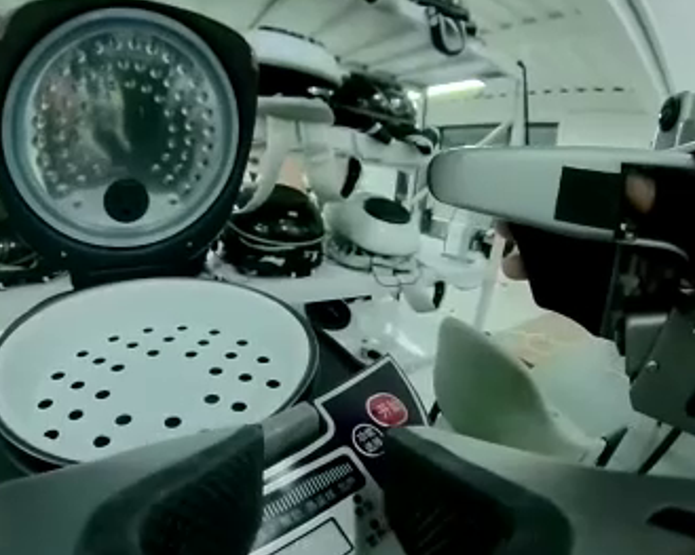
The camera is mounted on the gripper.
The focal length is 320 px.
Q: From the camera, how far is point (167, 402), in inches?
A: 8.1in
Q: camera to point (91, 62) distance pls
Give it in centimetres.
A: 19.8cm
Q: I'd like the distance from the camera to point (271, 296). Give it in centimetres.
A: 29.4cm
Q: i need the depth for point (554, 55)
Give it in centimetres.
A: 258.1cm
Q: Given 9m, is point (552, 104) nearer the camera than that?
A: yes
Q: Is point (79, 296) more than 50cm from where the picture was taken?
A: no
